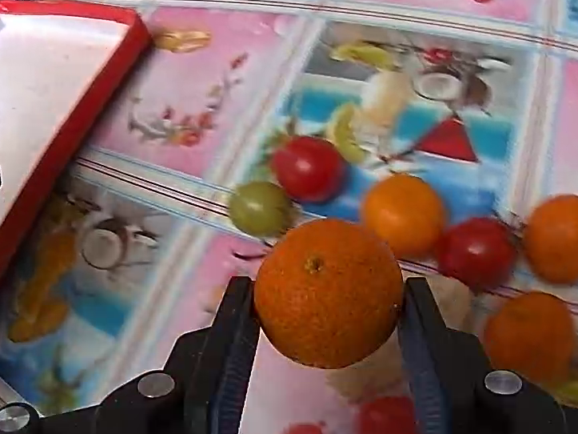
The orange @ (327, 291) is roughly 3 cm across.
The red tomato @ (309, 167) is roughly 3 cm across.
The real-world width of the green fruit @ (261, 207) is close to 3 cm.
